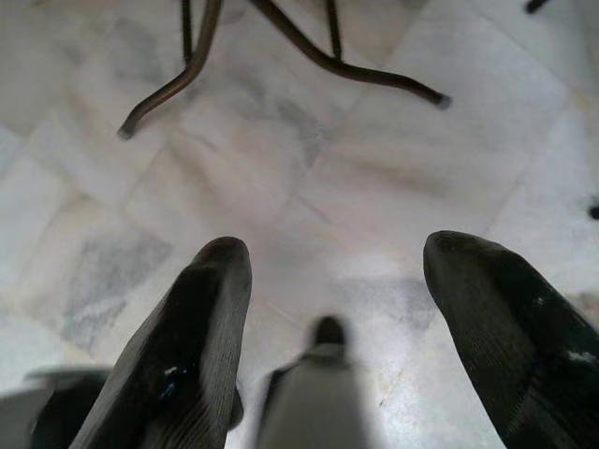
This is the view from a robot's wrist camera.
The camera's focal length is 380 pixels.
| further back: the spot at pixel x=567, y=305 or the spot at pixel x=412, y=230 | spot at pixel x=412, y=230 |
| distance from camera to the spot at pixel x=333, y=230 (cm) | 67.2 |
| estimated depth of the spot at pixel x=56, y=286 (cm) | 70.7 |
